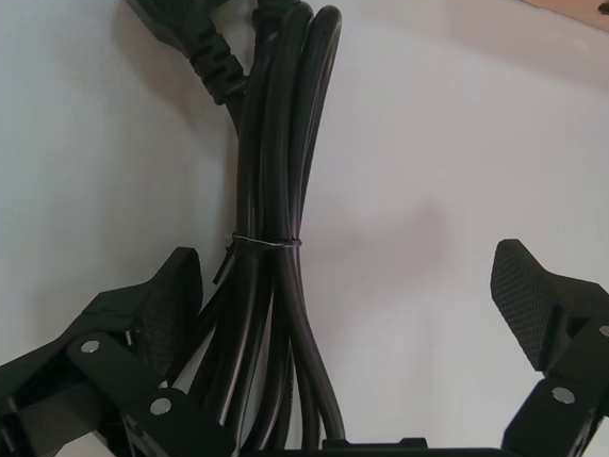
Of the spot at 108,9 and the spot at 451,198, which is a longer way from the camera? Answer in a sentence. Of the spot at 108,9 and the spot at 451,198, the camera is farther from the spot at 451,198.
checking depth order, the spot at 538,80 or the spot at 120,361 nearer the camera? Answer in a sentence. When the spot at 538,80 and the spot at 120,361 are compared by distance to the camera, the closer is the spot at 120,361.
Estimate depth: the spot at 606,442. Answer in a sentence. The spot at 606,442 lies at roughly 247mm from the camera.
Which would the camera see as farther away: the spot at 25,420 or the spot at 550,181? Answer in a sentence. From the camera's viewpoint, the farther of the spot at 25,420 and the spot at 550,181 is the spot at 550,181.
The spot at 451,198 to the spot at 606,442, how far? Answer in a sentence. The vector from the spot at 451,198 to the spot at 606,442 has a length of 177mm.
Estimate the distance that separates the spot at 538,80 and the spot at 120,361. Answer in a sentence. The real-world distance between the spot at 538,80 and the spot at 120,361 is approximately 213mm.
